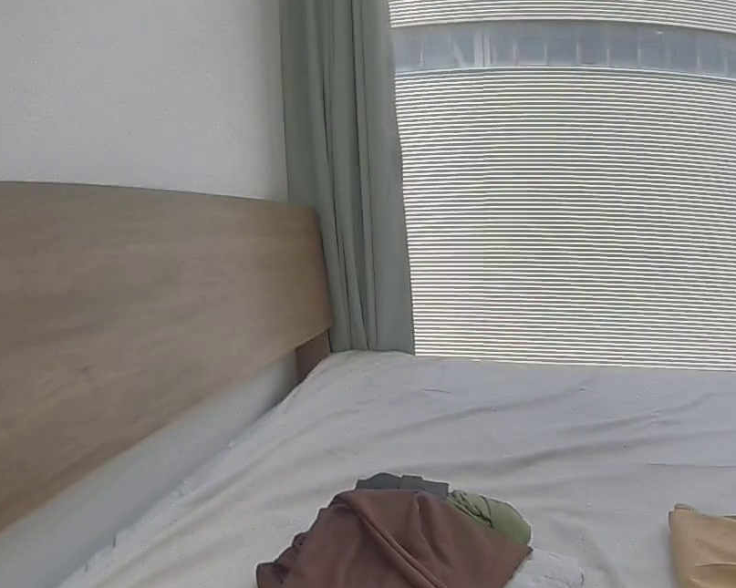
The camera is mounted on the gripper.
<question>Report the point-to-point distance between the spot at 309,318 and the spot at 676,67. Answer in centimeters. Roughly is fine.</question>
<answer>143</answer>
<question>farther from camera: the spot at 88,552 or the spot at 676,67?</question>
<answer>spot at 676,67</answer>
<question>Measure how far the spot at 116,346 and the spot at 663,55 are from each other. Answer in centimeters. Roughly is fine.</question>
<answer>172</answer>
